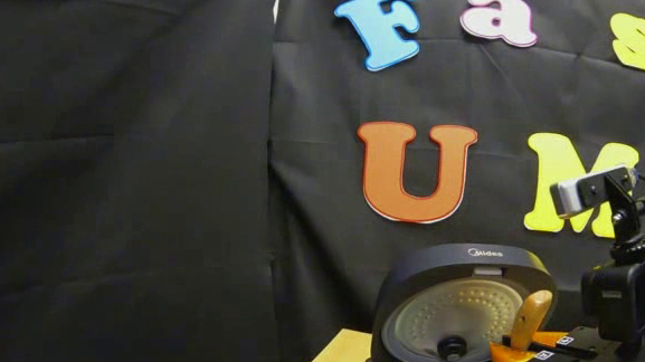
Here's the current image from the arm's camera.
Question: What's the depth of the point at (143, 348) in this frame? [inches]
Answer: About 27.2 in

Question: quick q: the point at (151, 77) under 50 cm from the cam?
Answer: No

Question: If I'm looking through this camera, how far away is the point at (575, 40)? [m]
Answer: About 0.763 m

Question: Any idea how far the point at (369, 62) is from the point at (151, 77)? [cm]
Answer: About 58.6 cm

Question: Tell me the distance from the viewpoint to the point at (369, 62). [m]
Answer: About 0.980 m

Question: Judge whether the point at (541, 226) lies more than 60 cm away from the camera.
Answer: Yes

